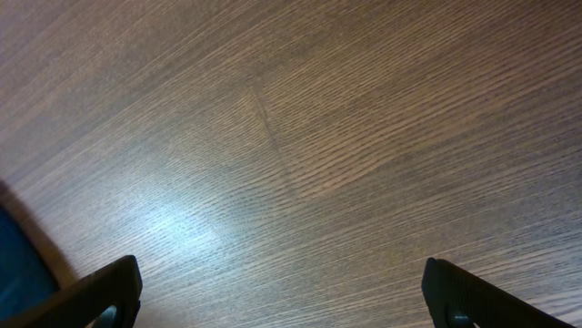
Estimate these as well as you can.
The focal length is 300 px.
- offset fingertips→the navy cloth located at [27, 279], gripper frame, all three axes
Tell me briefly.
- Shift 0.256 meters left, 0.151 meters down and 0.140 meters forward.
